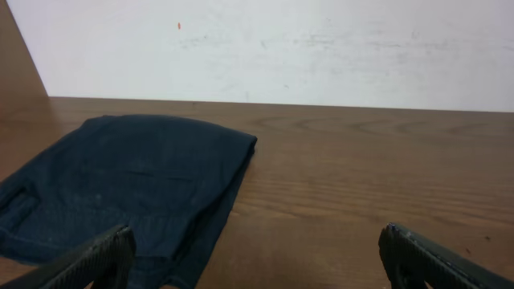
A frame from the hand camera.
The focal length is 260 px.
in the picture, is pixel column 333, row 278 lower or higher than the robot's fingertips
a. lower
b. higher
a. lower
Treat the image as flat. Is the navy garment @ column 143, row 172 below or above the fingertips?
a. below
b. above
b. above
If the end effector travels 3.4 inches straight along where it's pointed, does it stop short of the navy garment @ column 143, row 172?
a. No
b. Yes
b. Yes
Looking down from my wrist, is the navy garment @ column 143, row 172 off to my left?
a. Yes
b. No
a. Yes
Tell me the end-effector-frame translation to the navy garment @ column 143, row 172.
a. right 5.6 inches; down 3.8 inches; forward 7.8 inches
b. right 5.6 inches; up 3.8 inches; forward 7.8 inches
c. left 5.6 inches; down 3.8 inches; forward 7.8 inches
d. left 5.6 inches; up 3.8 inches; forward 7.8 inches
c. left 5.6 inches; down 3.8 inches; forward 7.8 inches
